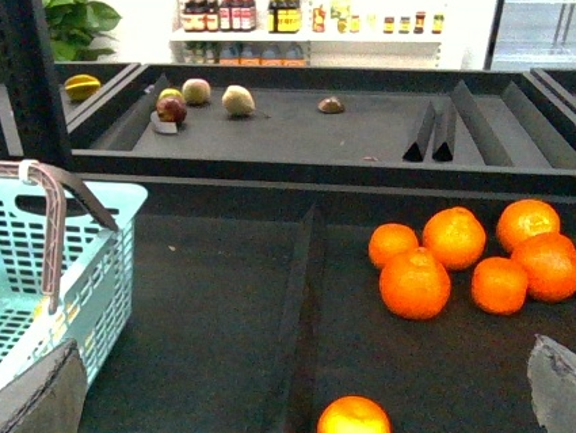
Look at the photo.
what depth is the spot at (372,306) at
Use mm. 776 mm.
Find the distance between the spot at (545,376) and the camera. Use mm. 96 mm.
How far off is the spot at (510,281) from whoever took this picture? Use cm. 73.9 cm.
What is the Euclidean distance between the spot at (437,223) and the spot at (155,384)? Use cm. 48.6 cm.
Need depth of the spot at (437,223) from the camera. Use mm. 853 mm.
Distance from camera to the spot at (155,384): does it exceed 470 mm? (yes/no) Yes.
